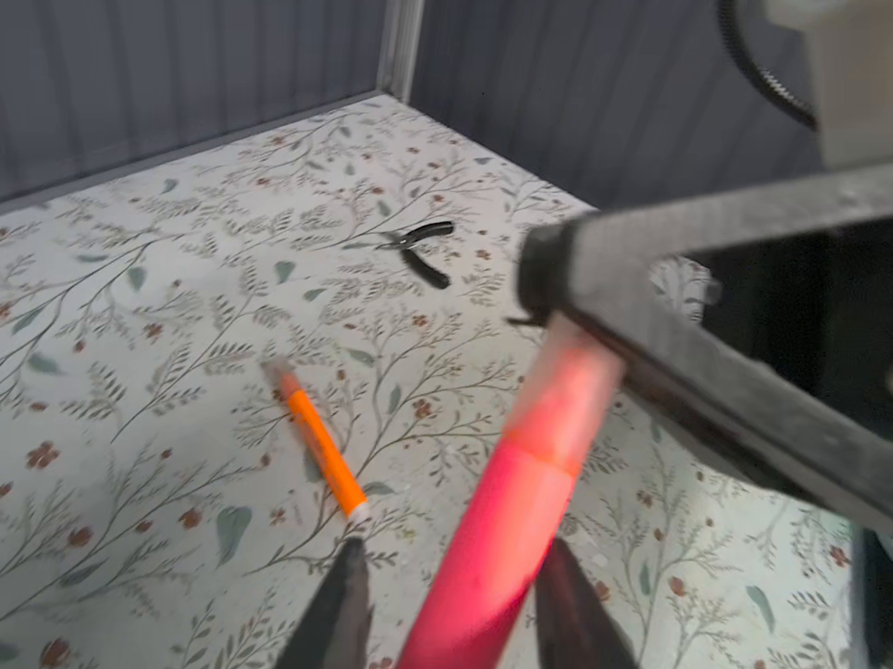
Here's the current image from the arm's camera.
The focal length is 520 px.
The move that takes the tool tip to the red pen at <479, 553>, in its own frame, is 5mm right, 13mm up and 6mm back.
Horizontally, the orange pen at <323, 441> is offset from the gripper to the left.
Counting only the direction the gripper points, the orange pen at <323, 441> is ahead of the jaw tips by 205mm.
